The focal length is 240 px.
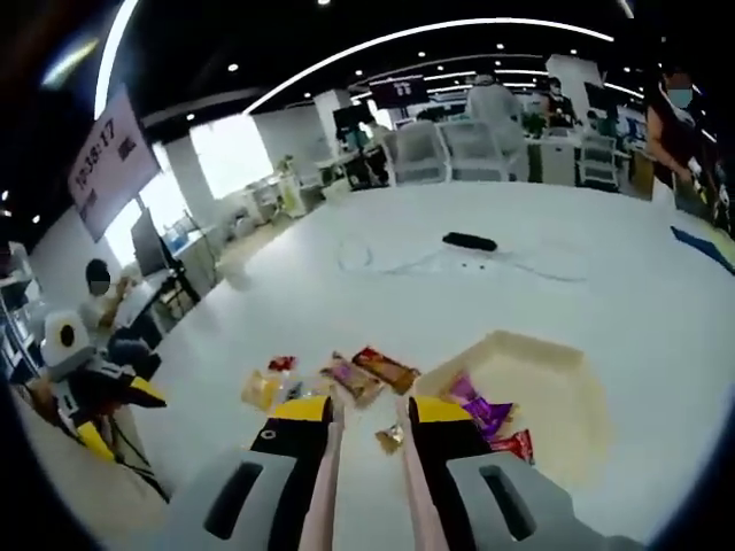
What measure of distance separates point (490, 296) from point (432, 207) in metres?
0.429

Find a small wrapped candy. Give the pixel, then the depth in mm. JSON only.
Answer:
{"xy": [392, 437], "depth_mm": 213}

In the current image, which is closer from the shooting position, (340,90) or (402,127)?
(402,127)

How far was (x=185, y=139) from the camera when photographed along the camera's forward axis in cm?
305.8

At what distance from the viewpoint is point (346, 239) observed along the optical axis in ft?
2.140

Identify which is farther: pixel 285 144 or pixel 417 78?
pixel 285 144

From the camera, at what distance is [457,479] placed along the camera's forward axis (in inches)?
1.87

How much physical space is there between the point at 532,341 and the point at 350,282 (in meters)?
0.336

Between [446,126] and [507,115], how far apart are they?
66.1cm

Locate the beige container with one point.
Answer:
(575, 385)

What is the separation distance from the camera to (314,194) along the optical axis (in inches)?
147.48

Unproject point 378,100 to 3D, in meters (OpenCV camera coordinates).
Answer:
(0.075, -2.011, 2.105)

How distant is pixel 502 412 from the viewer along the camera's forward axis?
181 mm

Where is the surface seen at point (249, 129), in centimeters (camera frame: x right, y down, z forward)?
(-270.5, -345.3, 410.3)

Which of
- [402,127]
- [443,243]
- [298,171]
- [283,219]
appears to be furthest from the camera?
[283,219]

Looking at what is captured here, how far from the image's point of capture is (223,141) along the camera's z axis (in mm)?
3726

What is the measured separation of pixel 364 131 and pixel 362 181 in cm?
91.5

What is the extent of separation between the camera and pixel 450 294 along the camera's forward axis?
0.368 meters

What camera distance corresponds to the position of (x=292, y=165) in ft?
10.990
